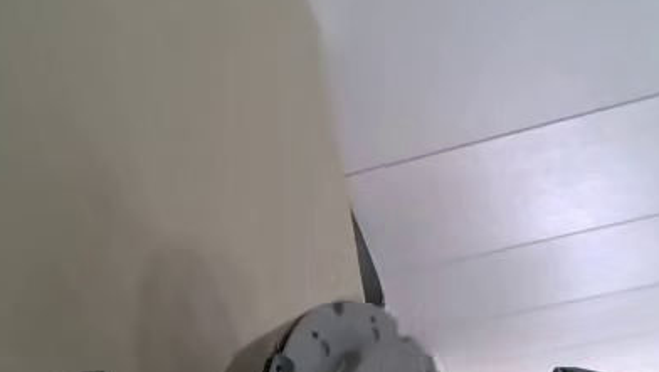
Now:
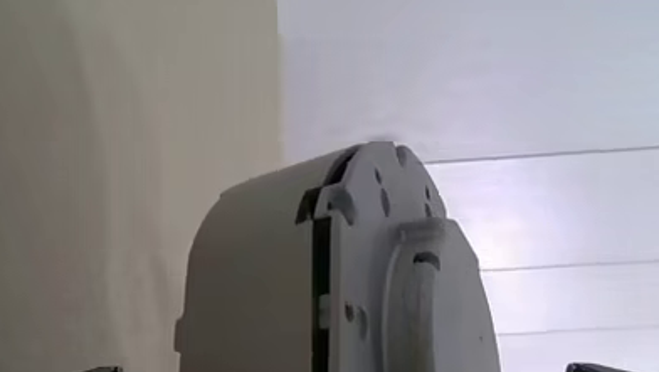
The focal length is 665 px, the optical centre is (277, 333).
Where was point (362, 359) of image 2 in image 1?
moved
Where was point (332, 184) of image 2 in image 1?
moved
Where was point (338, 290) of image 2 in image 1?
moved
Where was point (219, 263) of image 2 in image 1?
moved
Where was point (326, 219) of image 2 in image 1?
moved
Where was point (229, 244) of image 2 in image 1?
moved
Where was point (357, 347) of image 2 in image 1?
moved
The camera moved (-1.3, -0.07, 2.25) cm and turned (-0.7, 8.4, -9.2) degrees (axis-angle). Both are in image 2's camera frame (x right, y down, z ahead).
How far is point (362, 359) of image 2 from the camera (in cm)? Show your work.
In image 1: it moved, so can't triangulate
Depth ~ 8.9 cm
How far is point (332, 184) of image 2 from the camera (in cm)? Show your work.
In image 1: it moved, so can't triangulate
Depth ~ 9.5 cm
